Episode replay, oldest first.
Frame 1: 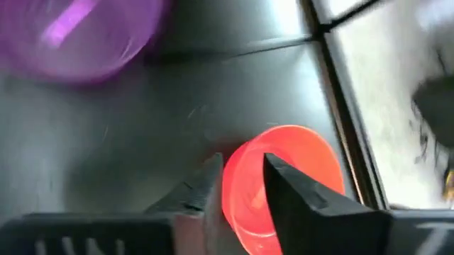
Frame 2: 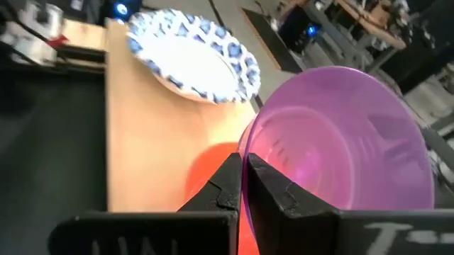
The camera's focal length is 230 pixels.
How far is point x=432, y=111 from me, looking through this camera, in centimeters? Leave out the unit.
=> 333.5
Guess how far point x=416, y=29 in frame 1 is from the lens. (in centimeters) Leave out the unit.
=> 171.1
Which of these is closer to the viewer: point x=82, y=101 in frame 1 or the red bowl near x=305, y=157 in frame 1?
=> point x=82, y=101 in frame 1
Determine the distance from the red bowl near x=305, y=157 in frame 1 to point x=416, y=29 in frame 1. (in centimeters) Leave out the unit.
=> 215.7
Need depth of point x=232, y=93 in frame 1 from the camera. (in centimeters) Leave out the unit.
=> 23.4
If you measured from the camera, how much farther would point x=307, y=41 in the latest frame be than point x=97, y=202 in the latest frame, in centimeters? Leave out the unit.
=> 271.9
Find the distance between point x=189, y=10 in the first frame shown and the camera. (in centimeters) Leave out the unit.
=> 22.0
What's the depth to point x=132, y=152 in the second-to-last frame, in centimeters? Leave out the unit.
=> 18.7
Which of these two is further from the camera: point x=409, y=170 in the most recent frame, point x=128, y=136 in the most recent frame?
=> point x=128, y=136 in the most recent frame
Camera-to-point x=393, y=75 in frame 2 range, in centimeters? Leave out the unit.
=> 349.2
